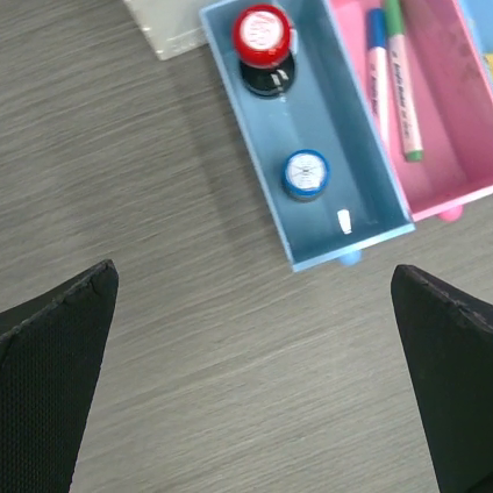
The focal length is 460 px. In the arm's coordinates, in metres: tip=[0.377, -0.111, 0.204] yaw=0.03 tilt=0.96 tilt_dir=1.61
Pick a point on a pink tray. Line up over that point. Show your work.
Pink tray: pixel (471, 162)
Spot straight below the gripper: (264, 261)
Offset right in the picture ≈ 0.146 m
Offset up in the picture ≈ 0.070 m
Picture right, in the arm's axes = (cos(yaw), sin(yaw)) = (cos(0.03), sin(0.03)) = (1.000, 0.030)
Picture up, in the arm's axes = (-sin(yaw), cos(yaw)) = (-0.030, 1.000)
Move = offset right · picture right + offset up · picture up = 0.146 · (1.000, 0.030) + 0.070 · (-0.030, 1.000) = (0.144, 0.074) m
Goal = tip + move = (0.377, -0.111) + (0.144, 0.074) = (0.521, -0.037) m
Distance to move = √(0.144² + 0.074²) = 0.162 m
Already lined up (within 0.02 m)? 0.162 ≥ 0.02, so no
